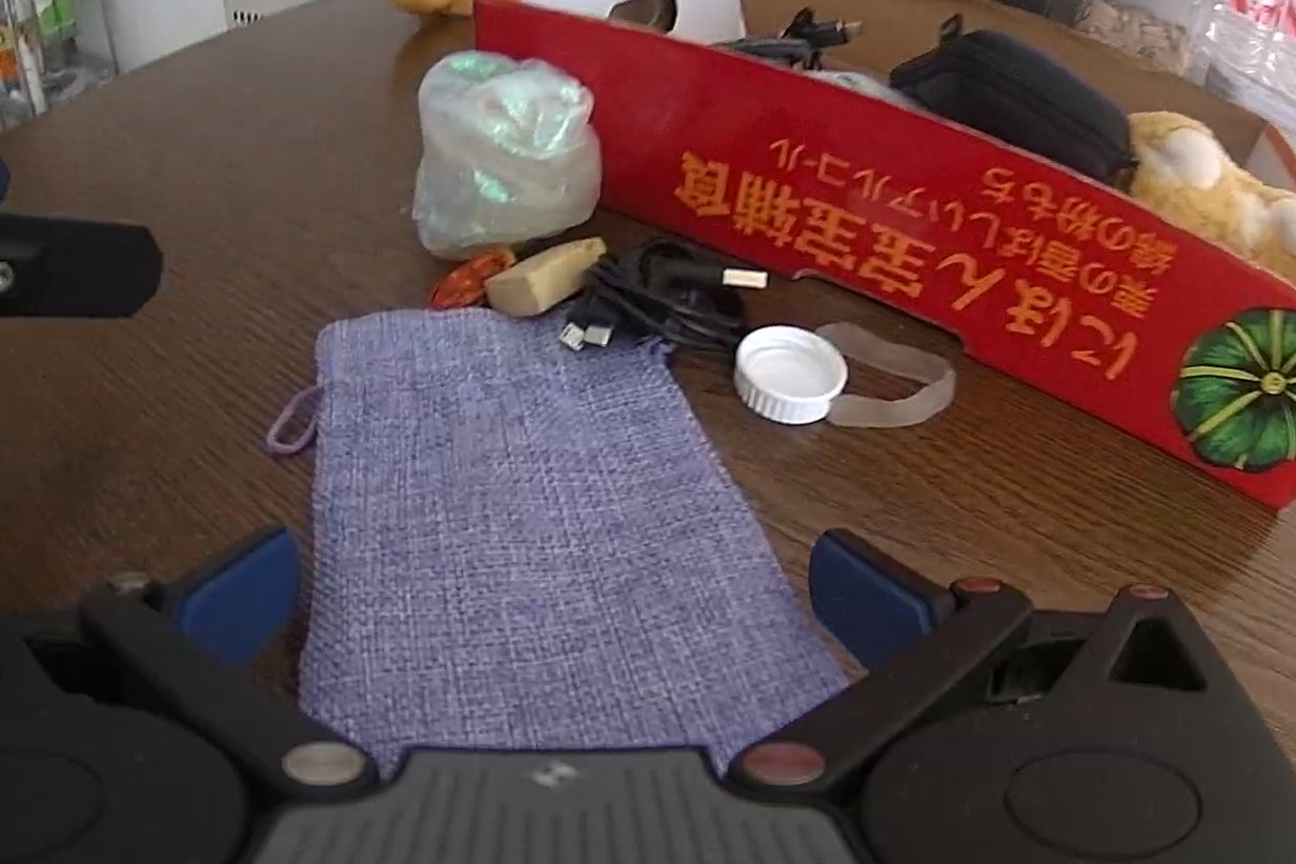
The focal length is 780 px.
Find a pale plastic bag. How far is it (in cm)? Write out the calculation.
Position in the image: (511, 152)
Edges: (423, 154), (600, 154)
Span in the image = 600 − 423 = 177 px
Physical span ≈ 5.3 cm
Distance from the camera = focal length × physical span ÷ span in the image = 780 × 5.3 ÷ 177 = 23.4 cm
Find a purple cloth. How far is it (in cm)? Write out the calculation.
Position in the image: (546, 565)
Edges: (312, 540), (763, 536)
Span in the image = √((763 − 312)² + (540 − 536)²) = 451 px
Physical span ≈ 9.9 cm
Distance from the camera = focal length × physical span ÷ span in the image = 780 × 9.9 ÷ 451 = 17.1 cm
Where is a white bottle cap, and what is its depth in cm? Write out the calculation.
Position in the image: (792, 370)
Edges: (736, 357), (840, 392)
Span in the image = √((840 − 736)² + (392 − 357)²) = 110 px
Physical span ≈ 2.9 cm
Distance from the camera = focal length × physical span ÷ span in the image = 780 × 2.9 ÷ 110 = 20.6 cm
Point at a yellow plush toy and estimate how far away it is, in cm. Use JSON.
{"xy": [1189, 180], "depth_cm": 18.7}
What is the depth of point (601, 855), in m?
0.046
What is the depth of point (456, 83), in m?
0.224
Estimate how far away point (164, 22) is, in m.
1.361
